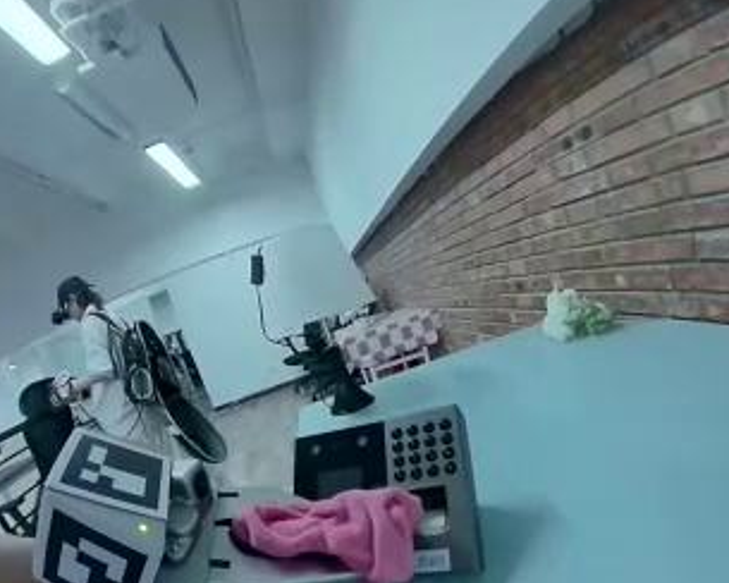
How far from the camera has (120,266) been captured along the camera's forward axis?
4.385 m

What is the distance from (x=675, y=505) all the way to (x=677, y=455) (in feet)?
0.243

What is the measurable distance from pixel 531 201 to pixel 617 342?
56.6cm

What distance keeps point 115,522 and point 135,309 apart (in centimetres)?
513.5

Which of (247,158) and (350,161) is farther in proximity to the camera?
(247,158)

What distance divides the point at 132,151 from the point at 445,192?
3553mm

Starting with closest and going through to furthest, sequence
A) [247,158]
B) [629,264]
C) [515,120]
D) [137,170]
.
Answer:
[629,264], [515,120], [137,170], [247,158]

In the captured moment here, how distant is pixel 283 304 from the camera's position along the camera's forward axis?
63.3 centimetres

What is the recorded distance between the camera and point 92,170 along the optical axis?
11.460 ft

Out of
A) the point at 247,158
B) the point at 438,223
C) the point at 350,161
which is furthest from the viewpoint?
the point at 247,158

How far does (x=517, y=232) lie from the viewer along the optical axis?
1.133m

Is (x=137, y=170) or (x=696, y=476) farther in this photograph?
(x=137, y=170)

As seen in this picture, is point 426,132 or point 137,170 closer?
point 426,132

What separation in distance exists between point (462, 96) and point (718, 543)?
3.624ft

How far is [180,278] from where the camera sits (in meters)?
4.479

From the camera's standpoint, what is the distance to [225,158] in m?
4.372

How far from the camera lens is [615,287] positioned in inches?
29.99

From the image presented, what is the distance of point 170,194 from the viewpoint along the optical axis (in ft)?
15.025

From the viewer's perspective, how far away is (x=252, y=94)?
3354 mm

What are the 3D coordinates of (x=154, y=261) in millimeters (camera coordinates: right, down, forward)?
(-2686, -491, 4464)

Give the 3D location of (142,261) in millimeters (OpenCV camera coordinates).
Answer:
(-2848, -506, 4440)

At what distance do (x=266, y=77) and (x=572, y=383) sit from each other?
3503 millimetres

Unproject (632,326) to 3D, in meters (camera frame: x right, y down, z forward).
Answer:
(0.557, 0.042, 0.646)
